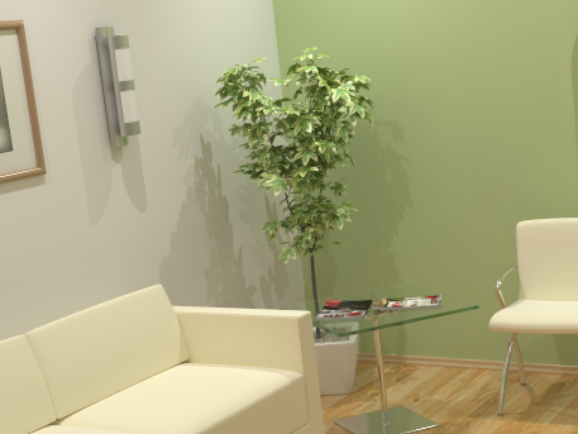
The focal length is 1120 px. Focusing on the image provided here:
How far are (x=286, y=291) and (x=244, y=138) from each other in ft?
3.27

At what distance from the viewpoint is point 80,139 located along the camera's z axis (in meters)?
5.33

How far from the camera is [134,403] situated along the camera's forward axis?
185 inches

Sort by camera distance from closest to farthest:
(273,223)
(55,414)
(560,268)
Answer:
(55,414)
(560,268)
(273,223)

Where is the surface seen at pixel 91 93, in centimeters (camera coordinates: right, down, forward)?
(-95, -60, 540)

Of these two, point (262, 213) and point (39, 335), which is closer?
point (39, 335)

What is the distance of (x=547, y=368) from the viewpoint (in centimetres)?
624

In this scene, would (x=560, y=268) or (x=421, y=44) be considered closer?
(x=560, y=268)

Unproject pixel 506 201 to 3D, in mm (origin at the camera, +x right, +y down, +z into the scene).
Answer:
(1172, -78, 6206)

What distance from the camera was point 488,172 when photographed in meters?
6.23

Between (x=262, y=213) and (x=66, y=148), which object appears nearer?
(x=66, y=148)

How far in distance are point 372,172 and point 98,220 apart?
6.11ft

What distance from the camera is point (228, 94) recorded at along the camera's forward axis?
5.93 m

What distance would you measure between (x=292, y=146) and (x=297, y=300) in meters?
1.27

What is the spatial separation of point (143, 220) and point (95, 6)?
1.09 metres

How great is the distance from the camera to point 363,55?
650cm

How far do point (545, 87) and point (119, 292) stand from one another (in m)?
2.44

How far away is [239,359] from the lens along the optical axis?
17.0 feet

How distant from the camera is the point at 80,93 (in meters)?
5.34

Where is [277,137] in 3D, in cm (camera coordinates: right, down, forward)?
(-7, -48, 678)

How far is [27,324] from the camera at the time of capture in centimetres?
501

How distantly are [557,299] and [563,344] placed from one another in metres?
0.41

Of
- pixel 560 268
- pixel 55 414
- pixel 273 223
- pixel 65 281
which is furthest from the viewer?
pixel 273 223
